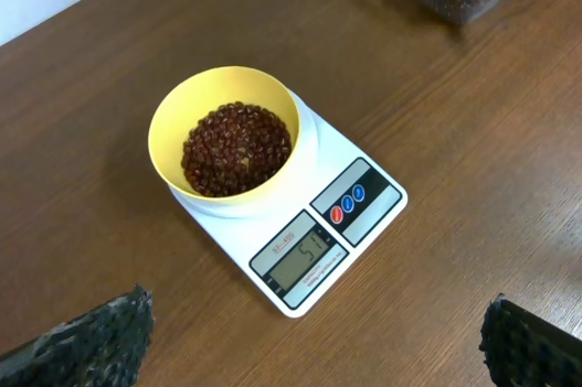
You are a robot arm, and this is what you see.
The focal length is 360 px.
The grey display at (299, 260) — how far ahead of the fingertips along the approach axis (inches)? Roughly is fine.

7 in

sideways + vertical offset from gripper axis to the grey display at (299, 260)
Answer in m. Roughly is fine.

0.02 m to the left, 0.12 m down

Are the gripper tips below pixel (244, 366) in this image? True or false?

False

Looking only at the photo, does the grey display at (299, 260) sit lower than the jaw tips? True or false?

False

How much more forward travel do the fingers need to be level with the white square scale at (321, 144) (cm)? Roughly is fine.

25 cm

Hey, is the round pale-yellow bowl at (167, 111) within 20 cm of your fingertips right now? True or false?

False

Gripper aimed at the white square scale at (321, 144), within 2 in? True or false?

True

